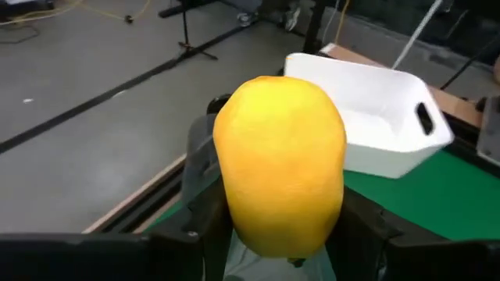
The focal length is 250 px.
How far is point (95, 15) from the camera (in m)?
2.474
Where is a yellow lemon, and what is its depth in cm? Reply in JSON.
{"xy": [280, 132], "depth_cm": 7.3}
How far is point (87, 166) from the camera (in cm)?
130.1
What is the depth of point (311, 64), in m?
0.365
